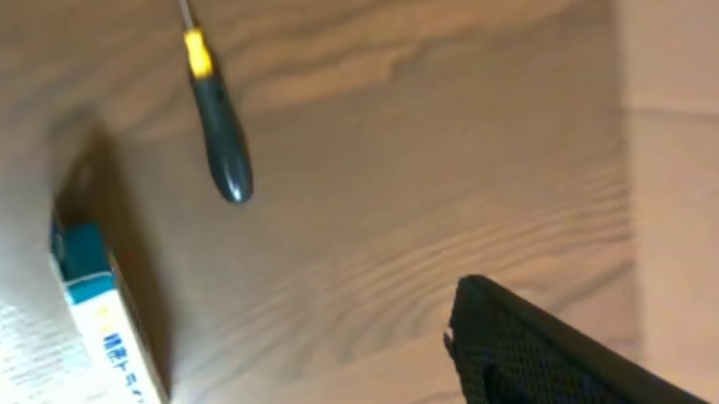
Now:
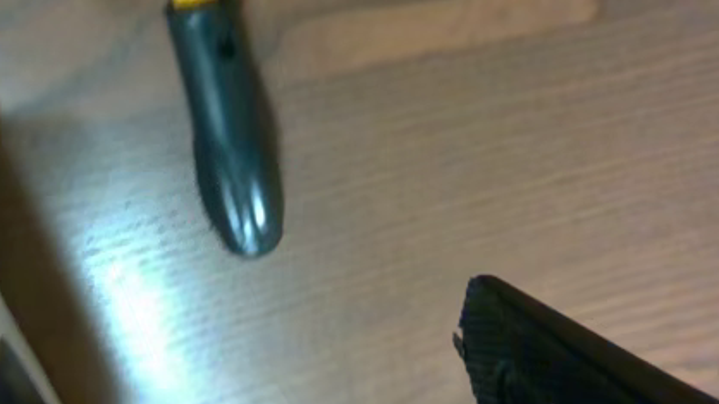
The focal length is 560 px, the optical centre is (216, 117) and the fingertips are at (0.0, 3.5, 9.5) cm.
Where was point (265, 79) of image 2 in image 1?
[237, 112]
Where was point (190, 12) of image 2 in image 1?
[202, 82]
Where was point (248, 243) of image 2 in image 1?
[237, 197]
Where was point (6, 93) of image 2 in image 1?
[114, 126]
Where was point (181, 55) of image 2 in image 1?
[199, 101]
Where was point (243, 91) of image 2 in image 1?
[228, 116]
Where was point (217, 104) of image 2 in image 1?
[217, 122]
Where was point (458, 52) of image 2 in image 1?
[328, 96]
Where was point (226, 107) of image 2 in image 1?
[221, 123]
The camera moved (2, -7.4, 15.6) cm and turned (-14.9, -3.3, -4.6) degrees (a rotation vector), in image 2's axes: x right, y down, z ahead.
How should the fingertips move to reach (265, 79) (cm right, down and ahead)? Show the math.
Same point in image 1: (237, 112)
Lens distortion: small
With the camera's turn undone = (237, 112) rotated by (14.9, 3.3, 4.6) degrees = (277, -34)
Parallax in y = -34 - 79 = -113 px
Pixels from centre = -34 - 117 = -151 px
Depth = (focal length · move down - pixels from centre · move ahead) / parallax = (560 · (-7.4) - (-151) · 15.6) / (-113) = (-4144 - (-2355.6)) / (-113) = -1788.4 / (-113) = 15.8 cm
Right of the camera = (x - centre x) · depth / focal length = (265 - 216) · 15.8 / 560 = 1.4 cm
Down from the camera = (y - centre y) · depth / focal length = (79 - 117) · 15.8 / 560 = -1.1 cm
From the fingertips = (right, down, depth) - fingertips = (1.4, -1.1, 15.8) - (0.0, 3.5, 9.5) = (1.4, -4.6, 6.3) cm
If I closed now, would that point be between the fingertips? no
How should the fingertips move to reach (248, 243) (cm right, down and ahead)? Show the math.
Same point in image 1: (237, 197)
Lens distortion: small
With the camera's turn undone = (237, 197) rotated by (14.9, 3.3, 4.6) degrees = (269, 53)
Parallax in y = 53 - 243 = -190 px
Pixels from centre = 53 - 117 = -64 px
Depth = (focal length · move down - pixels from centre · move ahead) / parallax = (560 · (-7.4) - (-64) · 15.6) / (-190) = (-4144 - (-998.4)) / (-190) = -3145.6 / (-190) = 16.6 cm
Right of the camera = (x - centre x) · depth / focal length = (248 - 216) · 16.6 / 560 = 0.9 cm
Down from the camera = (y - centre y) · depth / focal length = (243 - 117) · 16.6 / 560 = 3.7 cm
From the fingertips = (right, down, depth) - fingertips = (0.9, 3.7, 16.6) - (0.0, 3.5, 9.5) = (0.9, 0.2, 7.1) cm
If I closed now, would that point be between the fingertips? no
